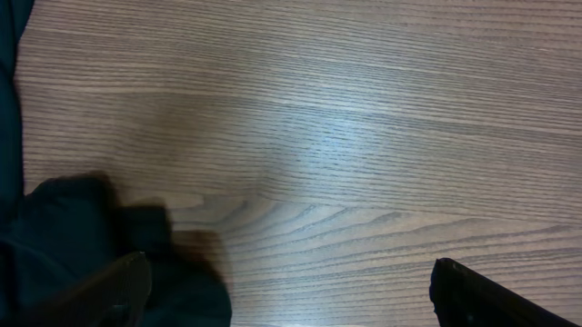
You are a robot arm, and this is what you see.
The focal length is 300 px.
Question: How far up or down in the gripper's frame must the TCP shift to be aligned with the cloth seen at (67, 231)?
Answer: down: 74 mm

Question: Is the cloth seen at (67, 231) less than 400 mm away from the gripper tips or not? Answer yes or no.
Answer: yes

